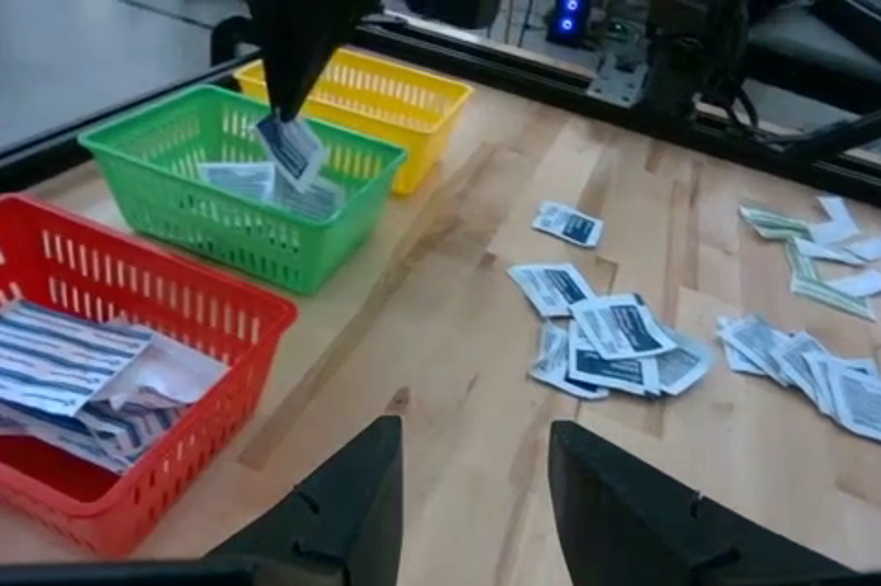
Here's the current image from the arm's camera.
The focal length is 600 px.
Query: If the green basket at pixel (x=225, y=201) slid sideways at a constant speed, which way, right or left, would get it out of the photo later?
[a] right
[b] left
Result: a
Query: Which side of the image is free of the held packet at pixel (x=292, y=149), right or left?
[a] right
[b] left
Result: a
